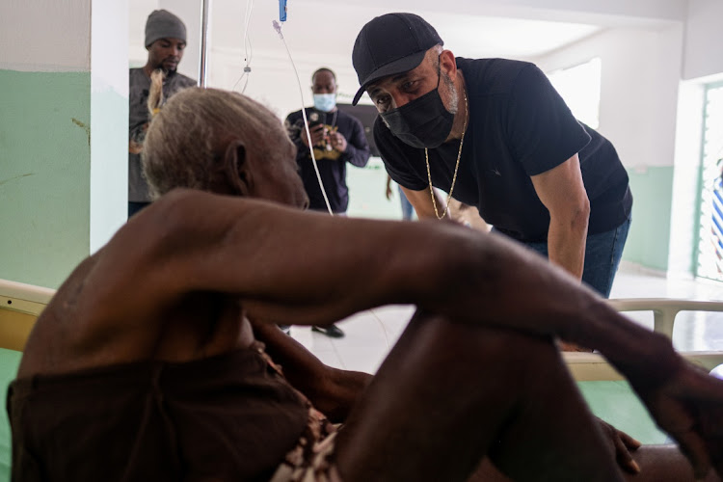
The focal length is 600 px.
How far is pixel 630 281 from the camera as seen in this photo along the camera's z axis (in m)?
6.27

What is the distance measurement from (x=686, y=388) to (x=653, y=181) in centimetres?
675

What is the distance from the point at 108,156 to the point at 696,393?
1.97m

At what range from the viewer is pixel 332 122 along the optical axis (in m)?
4.03

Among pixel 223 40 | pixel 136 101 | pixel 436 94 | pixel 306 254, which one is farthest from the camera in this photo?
pixel 223 40

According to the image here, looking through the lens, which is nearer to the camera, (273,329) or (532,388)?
(532,388)

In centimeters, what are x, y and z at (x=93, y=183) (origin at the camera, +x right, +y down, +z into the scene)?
(-90, -19, 204)

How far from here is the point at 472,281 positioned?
2.28 feet

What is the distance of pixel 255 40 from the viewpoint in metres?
8.65

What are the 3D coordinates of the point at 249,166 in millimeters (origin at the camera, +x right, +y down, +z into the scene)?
(-170, -113, 908)

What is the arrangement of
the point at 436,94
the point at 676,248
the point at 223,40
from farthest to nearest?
the point at 223,40 → the point at 676,248 → the point at 436,94

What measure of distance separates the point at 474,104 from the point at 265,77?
813cm

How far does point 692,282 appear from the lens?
20.7ft

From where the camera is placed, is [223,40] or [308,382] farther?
[223,40]

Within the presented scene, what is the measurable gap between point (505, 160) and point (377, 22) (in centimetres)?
51

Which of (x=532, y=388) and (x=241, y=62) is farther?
(x=241, y=62)

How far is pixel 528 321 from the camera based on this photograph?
0.72 m

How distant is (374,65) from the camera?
1.57 meters

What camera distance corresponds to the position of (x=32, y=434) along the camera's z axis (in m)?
0.79

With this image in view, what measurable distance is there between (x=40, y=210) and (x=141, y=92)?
1.05m

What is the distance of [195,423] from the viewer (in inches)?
30.9

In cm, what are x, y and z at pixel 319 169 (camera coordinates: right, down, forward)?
(-27, -46, 385)

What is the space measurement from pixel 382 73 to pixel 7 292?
1.14 meters
